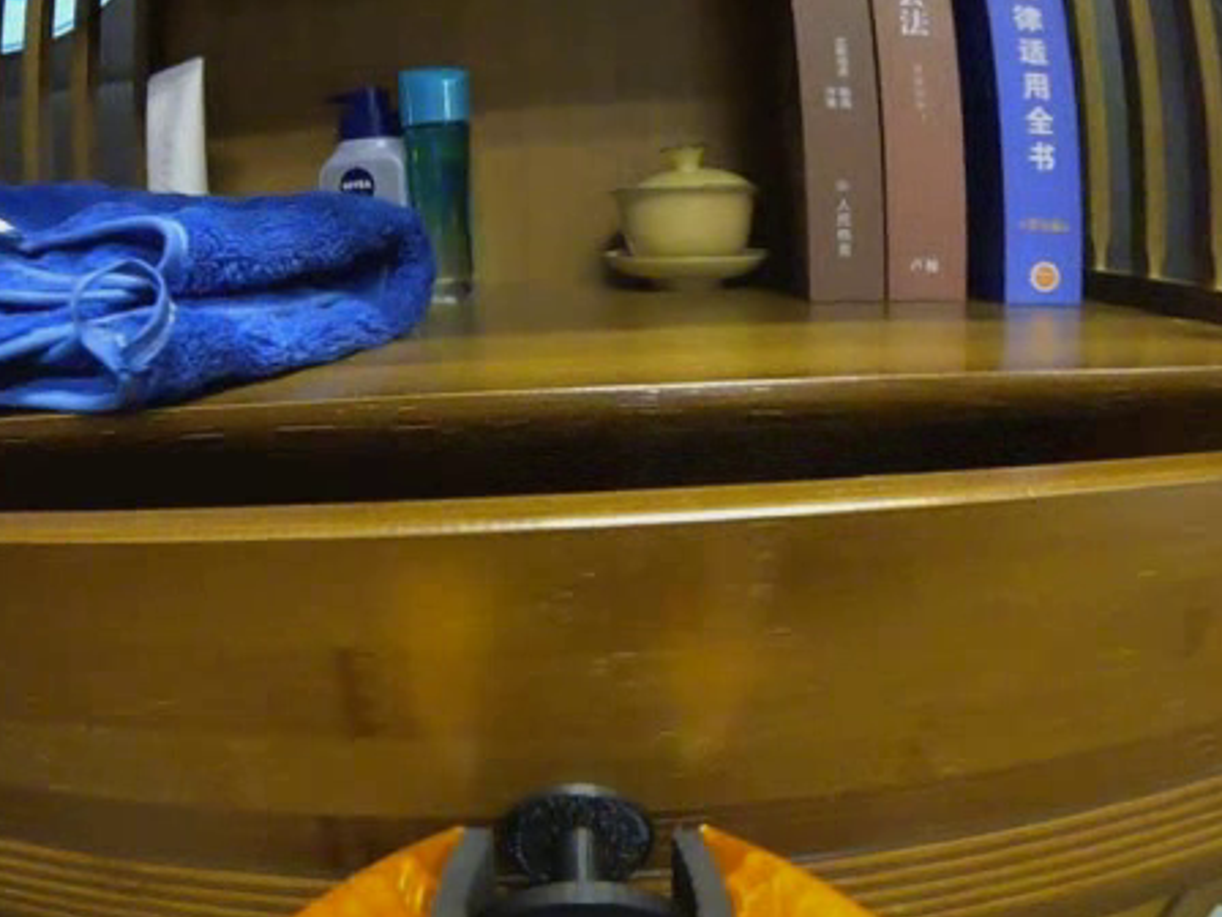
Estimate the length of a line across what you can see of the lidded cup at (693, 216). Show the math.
Real size: about 6.8 cm
Endpoints: (617, 216), (751, 216)
Apparent size = 751 - 617 = 134 px
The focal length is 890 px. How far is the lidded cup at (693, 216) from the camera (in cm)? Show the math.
Depth = focal length * real size / apparent size = 890 * 6.8 / 134 = 45.2 cm
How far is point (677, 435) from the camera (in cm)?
20.3
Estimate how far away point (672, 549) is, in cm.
13.1
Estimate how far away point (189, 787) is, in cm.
13.8
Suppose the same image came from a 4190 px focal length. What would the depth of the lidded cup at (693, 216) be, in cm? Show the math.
Depth = focal length * real size / apparent size = 4190 * 6.8 / 134 = 212.6 cm
